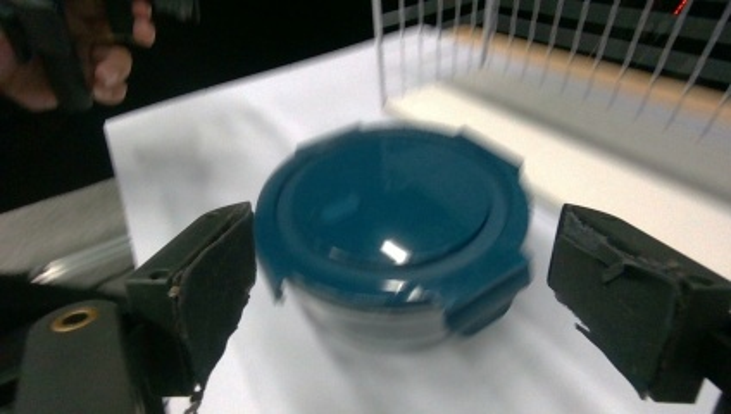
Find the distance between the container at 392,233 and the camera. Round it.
Roughly 18 cm.
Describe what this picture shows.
A round container with a dark blue lid sits on a white surface between two black gripper fingers, with a white wire rack behind it and part of a hand at the upper left.
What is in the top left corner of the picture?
Part of a person's hand
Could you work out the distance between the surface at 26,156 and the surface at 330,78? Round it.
Just about 114 cm.
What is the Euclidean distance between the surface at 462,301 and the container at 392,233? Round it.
They're about 5 cm apart.
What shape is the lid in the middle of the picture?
Round, with tabs at the edge
